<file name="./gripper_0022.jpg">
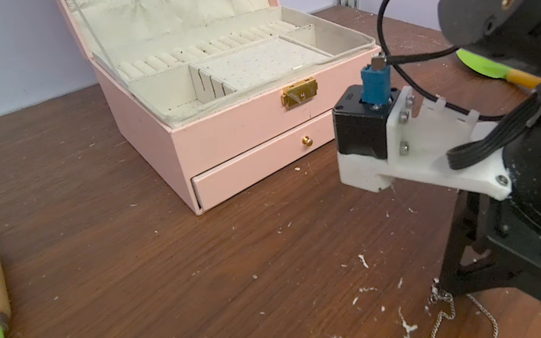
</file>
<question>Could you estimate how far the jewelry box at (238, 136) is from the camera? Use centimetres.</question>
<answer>33.0</answer>
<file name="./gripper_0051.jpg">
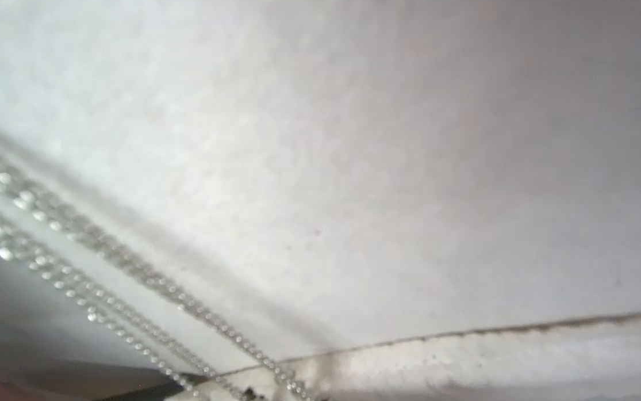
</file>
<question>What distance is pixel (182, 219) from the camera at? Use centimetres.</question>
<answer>6.1</answer>
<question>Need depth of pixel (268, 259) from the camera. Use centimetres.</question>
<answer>7.0</answer>
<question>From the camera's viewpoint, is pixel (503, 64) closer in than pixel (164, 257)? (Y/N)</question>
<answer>Y</answer>
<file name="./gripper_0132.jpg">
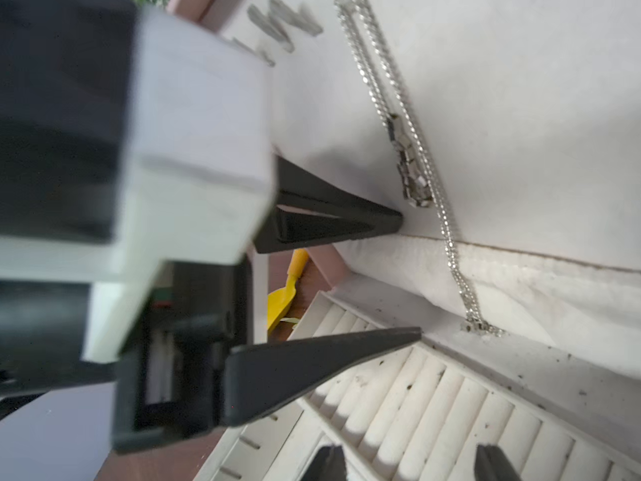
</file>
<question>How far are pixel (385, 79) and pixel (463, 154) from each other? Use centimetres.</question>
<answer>3.7</answer>
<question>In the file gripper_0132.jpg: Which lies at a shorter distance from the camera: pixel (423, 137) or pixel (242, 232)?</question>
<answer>pixel (242, 232)</answer>
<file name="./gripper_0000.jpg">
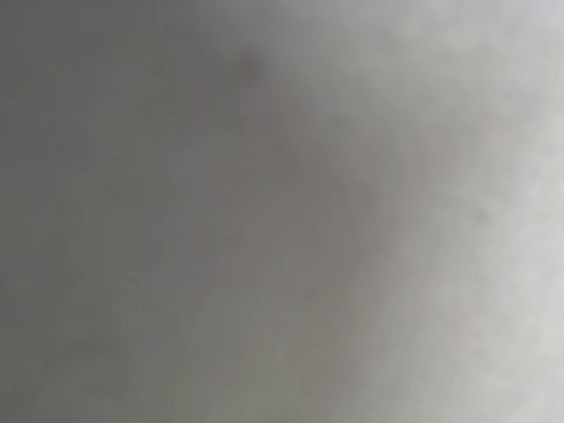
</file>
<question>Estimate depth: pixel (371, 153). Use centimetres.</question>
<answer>4.2</answer>
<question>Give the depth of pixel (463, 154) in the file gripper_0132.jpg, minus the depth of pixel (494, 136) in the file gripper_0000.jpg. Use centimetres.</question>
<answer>7.3</answer>
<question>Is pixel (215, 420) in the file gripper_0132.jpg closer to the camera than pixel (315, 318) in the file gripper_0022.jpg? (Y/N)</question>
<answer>Y</answer>
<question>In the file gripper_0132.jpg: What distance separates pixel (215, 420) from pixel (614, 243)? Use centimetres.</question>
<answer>14.6</answer>
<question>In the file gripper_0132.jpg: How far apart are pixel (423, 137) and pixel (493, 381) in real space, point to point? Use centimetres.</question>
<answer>11.3</answer>
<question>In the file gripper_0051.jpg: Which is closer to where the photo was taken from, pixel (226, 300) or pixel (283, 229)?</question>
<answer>pixel (283, 229)</answer>
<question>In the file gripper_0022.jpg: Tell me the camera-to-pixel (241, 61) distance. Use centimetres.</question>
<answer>39.5</answer>
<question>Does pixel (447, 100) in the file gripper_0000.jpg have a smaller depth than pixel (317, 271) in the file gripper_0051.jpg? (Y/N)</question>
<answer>Y</answer>
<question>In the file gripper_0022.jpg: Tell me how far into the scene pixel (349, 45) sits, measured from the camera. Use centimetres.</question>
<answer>41.2</answer>
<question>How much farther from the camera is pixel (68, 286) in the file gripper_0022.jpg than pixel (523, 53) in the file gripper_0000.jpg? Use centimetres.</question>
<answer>24.7</answer>
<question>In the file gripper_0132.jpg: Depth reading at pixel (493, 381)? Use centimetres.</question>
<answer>14.8</answer>
